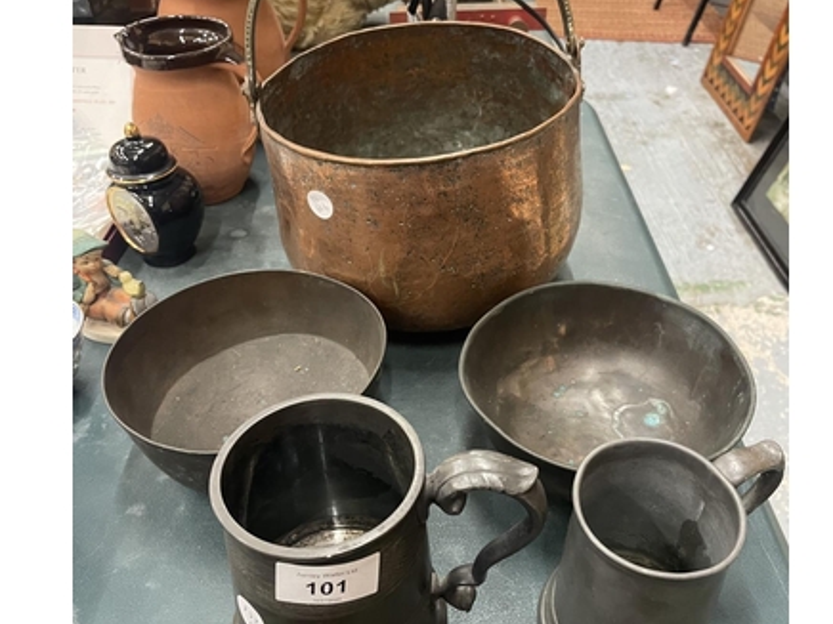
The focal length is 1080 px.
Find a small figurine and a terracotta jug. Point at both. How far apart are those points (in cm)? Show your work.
Small figurine: at (104, 291), depth ≈ 81.4 cm
Terracotta jug: at (193, 98), depth ≈ 86.9 cm
Offset in the image plane ≈ 16.7 cm
Depth offset = 86.9 − 81.4 = 5.5 cm
Distance = √(offset in the image plane² + depth offset²) = √(16.7² + 5.5²) = 17.6 cm
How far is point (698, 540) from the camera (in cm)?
59.3
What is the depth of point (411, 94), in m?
0.91
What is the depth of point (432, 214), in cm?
70.6
